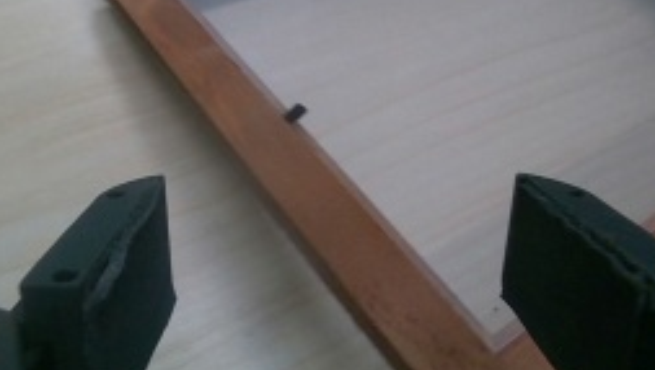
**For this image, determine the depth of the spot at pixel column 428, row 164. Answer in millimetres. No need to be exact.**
The spot at pixel column 428, row 164 lies at roughly 198 millimeters from the camera.

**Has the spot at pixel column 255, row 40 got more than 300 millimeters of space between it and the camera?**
No

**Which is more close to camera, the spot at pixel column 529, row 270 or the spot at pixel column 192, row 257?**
In this photo, of the spot at pixel column 529, row 270 and the spot at pixel column 192, row 257, the one closer to the camera is the spot at pixel column 529, row 270.

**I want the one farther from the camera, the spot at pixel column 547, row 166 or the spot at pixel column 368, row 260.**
Out of the spot at pixel column 547, row 166 and the spot at pixel column 368, row 260, the one further from the camera is the spot at pixel column 547, row 166.

